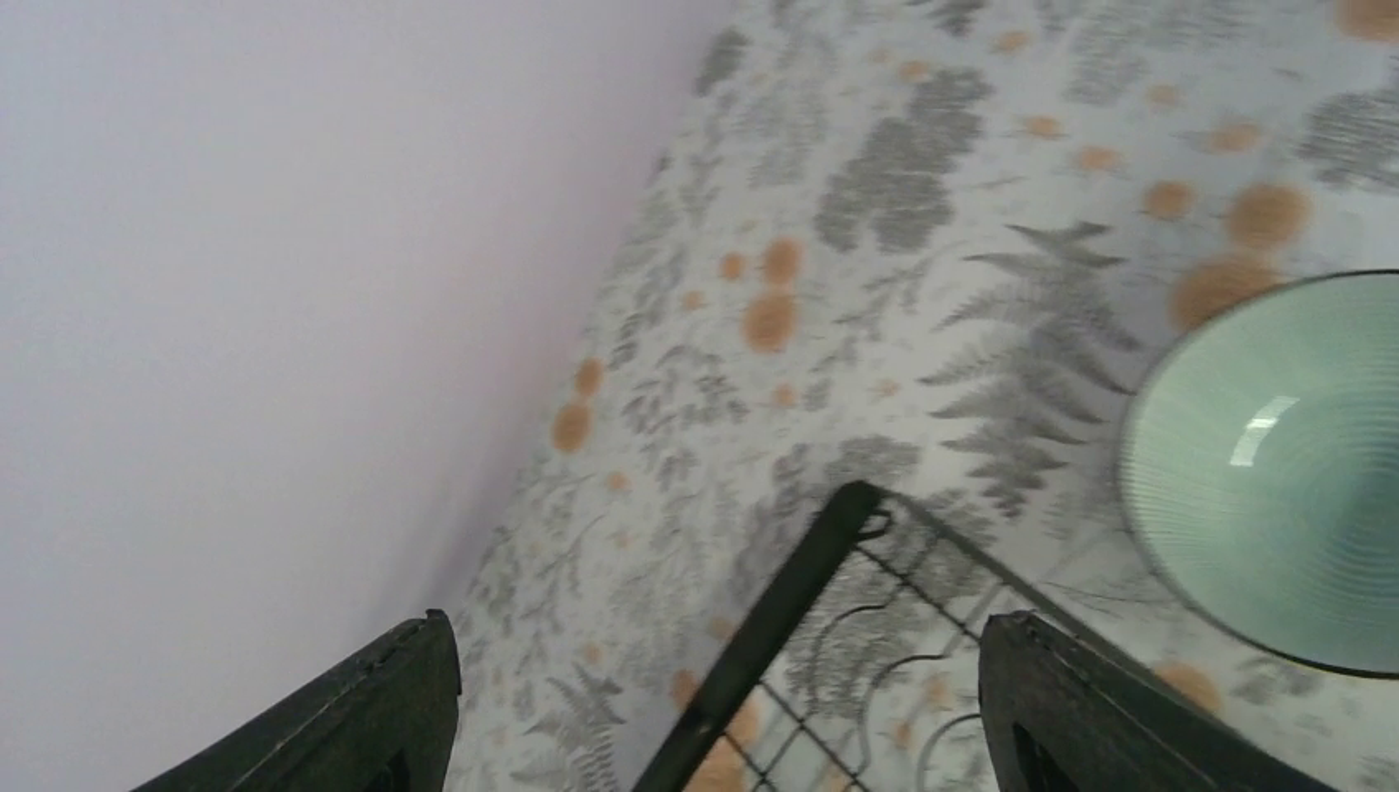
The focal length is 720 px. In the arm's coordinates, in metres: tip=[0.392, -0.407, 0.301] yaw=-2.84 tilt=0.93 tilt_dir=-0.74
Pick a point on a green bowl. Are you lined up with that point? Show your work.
Green bowl: pixel (1261, 441)
Spot straight below the gripper: (1081, 636)
Error right in the image ≈ 0.077 m
Error up in the image ≈ 0.063 m
Image right, in the arm's axes = (cos(yaw), sin(yaw)) = (cos(-2.84), sin(-2.84)) = (-0.955, -0.297)
Image up, in the arm's axes = (-sin(yaw), cos(yaw)) = (0.297, -0.955)
Move = error right × image right + error up × image up = 0.077 × (-0.955, -0.297) + 0.063 × (0.297, -0.955) = (-0.055, -0.083) m
New position = tip + move = (0.392, -0.407) + (-0.055, -0.083) = (0.337, -0.490) m
Distance to move = √((-0.055)² + (-0.083)²) = 0.100 m
Lined up (within 0.02 m)? 0.100 ≥ 0.02, so no
